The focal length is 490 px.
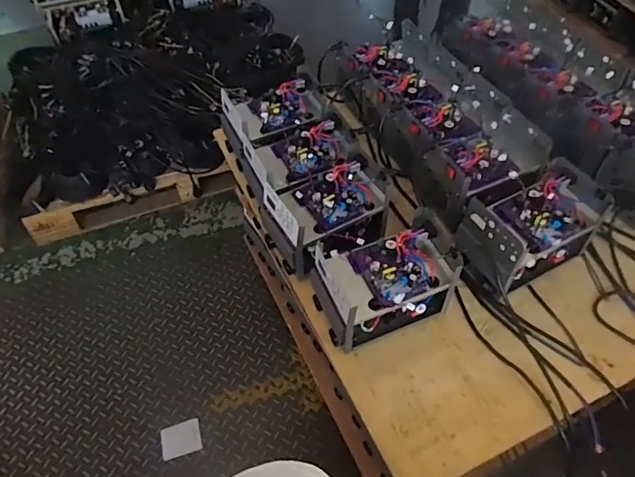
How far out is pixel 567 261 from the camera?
104.2cm

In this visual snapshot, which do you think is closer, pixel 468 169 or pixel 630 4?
pixel 468 169

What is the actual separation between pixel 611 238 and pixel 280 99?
32.61 inches

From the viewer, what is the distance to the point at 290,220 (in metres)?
0.96

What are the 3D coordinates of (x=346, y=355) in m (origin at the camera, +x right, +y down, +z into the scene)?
(0.057, 0.233, 0.968)

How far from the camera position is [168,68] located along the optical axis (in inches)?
71.06

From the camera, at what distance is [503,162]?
103.3 centimetres

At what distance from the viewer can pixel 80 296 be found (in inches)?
63.39

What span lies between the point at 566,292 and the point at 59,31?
7.744ft

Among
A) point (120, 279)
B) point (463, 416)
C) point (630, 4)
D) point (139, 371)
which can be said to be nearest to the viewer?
point (463, 416)

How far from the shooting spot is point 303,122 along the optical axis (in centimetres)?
116.4

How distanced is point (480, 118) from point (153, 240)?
3.940 feet

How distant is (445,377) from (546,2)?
2165 mm

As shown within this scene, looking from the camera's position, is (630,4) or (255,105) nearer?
(255,105)

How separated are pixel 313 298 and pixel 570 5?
2251 mm

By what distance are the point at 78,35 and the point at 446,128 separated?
74.18 inches

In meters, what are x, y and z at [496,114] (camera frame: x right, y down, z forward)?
(0.423, -0.292, 1.148)

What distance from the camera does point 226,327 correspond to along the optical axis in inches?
62.23

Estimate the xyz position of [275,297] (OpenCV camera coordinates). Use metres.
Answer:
(-0.129, 0.184, 1.515)

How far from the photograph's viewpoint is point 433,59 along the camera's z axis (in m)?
1.32

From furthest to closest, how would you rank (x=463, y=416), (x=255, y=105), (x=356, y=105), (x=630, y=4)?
(x=630, y=4), (x=356, y=105), (x=255, y=105), (x=463, y=416)

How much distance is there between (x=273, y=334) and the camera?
1.56 m

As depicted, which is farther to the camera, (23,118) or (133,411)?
(23,118)
